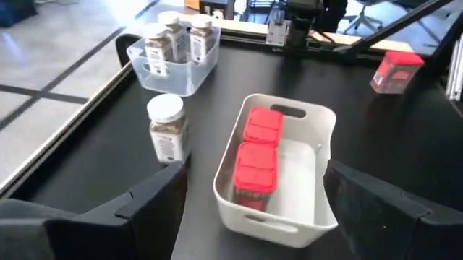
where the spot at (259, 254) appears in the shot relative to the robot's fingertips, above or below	below
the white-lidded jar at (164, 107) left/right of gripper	left
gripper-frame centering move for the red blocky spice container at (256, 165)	15 mm right, 72 mm down
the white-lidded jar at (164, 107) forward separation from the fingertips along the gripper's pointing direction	193 mm
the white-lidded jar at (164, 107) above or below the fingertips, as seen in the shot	above
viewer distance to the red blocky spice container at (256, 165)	268 mm
